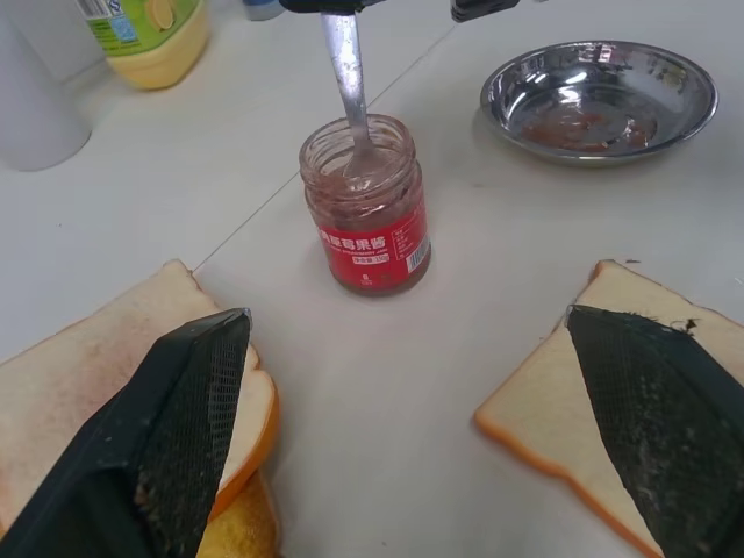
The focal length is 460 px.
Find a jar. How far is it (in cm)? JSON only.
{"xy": [366, 209], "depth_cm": 20.1}
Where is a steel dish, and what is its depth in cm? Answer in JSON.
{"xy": [687, 122], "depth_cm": 27.4}
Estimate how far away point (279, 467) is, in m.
0.202
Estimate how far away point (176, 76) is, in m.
0.472
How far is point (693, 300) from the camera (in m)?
0.217
